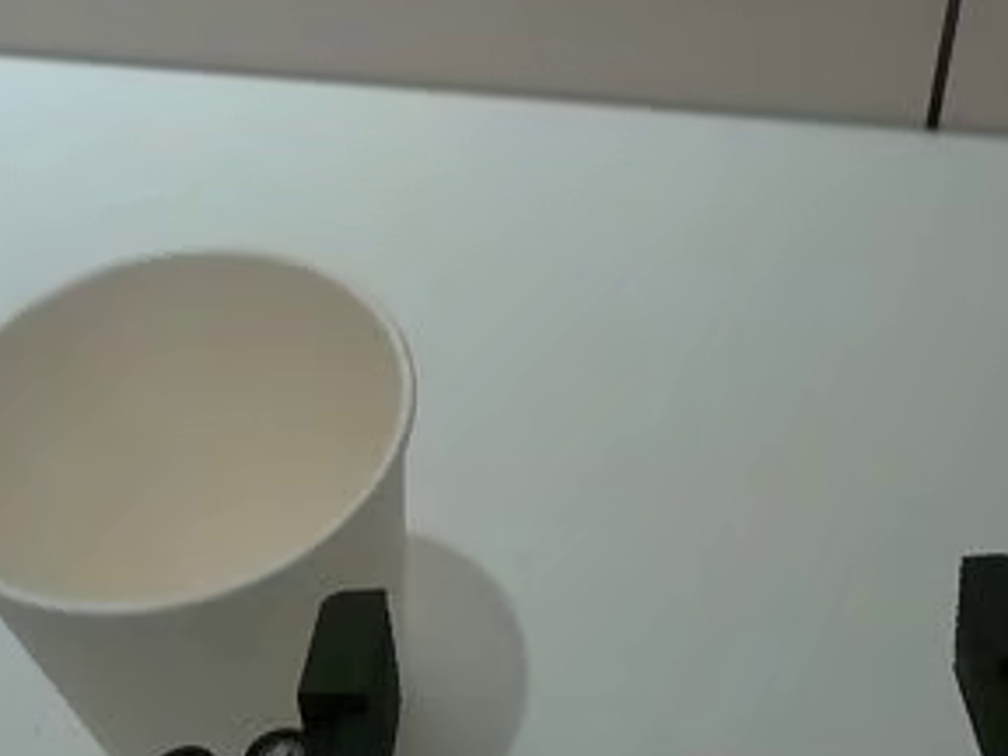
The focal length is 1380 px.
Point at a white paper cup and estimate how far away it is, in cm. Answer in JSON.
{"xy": [166, 456], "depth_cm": 30.1}
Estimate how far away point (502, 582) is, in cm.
36.4
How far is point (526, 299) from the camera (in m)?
0.439
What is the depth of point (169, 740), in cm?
26.2
